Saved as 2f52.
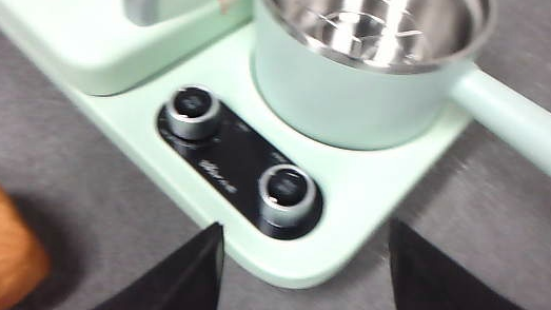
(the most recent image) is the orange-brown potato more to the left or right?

left

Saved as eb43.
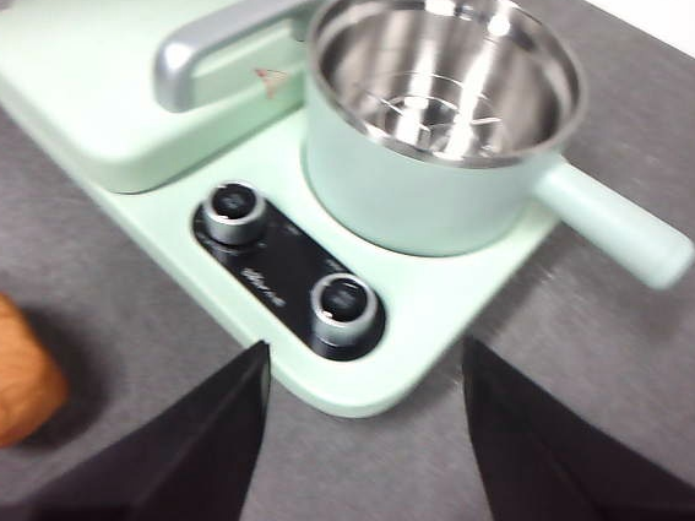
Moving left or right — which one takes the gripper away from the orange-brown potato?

right

